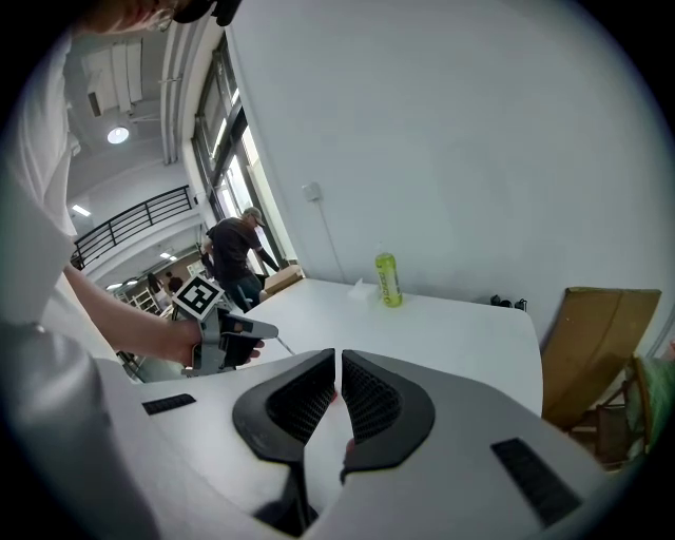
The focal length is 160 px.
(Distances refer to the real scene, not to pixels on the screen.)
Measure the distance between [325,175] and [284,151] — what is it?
344 millimetres

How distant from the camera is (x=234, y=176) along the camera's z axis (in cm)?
187.1

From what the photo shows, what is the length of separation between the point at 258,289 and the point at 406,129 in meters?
1.400

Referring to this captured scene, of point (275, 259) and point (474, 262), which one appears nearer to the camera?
point (474, 262)

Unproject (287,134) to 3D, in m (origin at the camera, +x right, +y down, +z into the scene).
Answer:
(-0.279, -0.727, 0.690)

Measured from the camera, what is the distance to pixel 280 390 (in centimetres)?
6.0

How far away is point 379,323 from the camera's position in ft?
1.535

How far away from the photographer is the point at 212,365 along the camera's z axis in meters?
0.194

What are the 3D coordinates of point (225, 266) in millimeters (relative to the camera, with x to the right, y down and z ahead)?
(-947, -21, 1164)

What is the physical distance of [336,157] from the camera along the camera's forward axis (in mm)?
607

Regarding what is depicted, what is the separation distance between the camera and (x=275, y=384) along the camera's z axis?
0.210 ft

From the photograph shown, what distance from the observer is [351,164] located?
58.5 cm

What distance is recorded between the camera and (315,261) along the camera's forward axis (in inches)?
40.36

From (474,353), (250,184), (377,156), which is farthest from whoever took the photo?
(250,184)

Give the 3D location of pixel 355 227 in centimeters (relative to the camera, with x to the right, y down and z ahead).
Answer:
(7.8, -19.3, 72.2)

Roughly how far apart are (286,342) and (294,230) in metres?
0.723

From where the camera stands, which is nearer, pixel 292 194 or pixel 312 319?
pixel 312 319

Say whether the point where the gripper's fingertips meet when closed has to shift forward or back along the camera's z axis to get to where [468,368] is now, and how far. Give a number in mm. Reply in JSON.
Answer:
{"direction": "forward", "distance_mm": 132}

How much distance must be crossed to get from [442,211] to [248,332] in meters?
0.629

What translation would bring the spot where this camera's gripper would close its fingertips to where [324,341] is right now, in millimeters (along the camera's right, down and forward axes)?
(-39, 173, 364)

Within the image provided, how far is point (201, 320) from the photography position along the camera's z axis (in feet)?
0.630

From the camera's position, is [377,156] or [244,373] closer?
[244,373]

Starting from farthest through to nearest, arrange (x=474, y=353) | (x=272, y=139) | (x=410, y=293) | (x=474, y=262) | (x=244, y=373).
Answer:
(x=272, y=139) → (x=410, y=293) → (x=474, y=262) → (x=474, y=353) → (x=244, y=373)

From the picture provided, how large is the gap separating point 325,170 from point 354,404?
0.807 m

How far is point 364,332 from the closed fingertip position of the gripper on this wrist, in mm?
380

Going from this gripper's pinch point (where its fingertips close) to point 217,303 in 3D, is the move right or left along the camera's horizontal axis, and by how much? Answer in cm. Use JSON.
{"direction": "left", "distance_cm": 20.0}

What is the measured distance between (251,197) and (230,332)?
193.4cm
